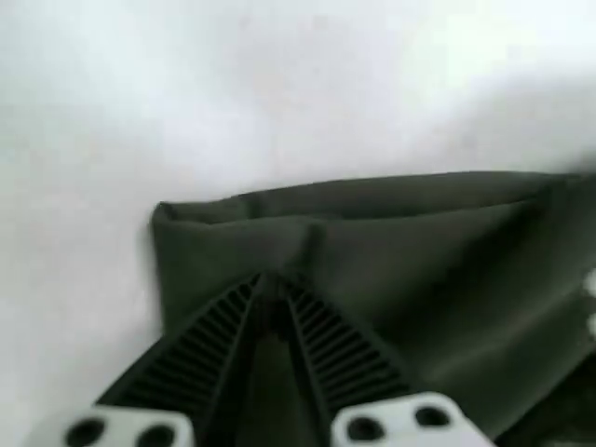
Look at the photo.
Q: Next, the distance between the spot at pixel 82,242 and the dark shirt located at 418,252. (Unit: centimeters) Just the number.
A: 11.4
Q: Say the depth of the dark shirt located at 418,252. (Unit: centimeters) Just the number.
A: 14.8
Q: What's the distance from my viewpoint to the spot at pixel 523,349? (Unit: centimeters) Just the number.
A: 15.7
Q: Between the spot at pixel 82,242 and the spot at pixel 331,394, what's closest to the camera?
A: spot at pixel 331,394
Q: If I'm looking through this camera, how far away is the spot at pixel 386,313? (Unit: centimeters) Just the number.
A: 15.3
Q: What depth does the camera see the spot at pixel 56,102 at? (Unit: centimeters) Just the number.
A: 13.0
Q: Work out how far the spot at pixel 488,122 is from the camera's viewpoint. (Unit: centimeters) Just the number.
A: 14.1
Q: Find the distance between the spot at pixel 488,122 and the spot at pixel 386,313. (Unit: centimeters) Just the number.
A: 7.4
